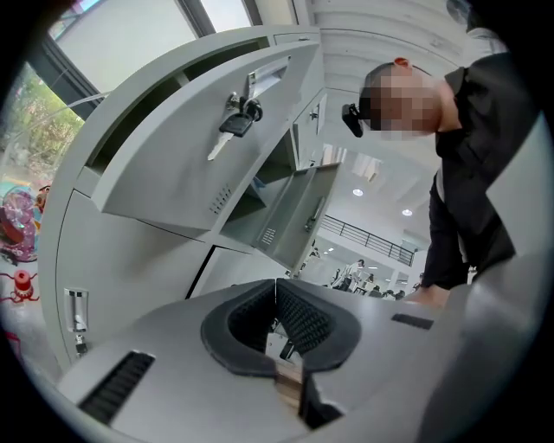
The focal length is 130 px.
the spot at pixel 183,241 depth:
23cm
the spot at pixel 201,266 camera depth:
30cm
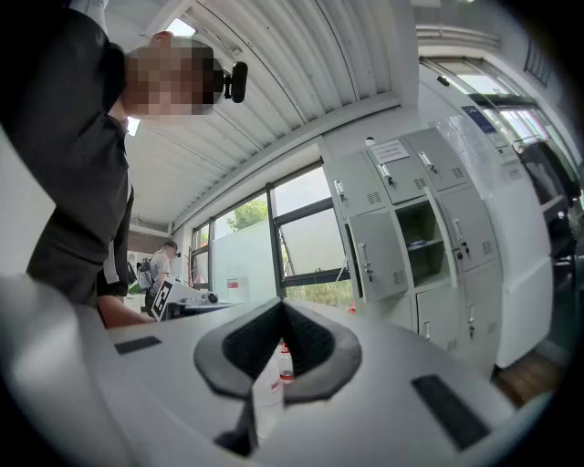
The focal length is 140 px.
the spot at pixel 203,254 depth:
289cm
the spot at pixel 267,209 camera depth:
202cm
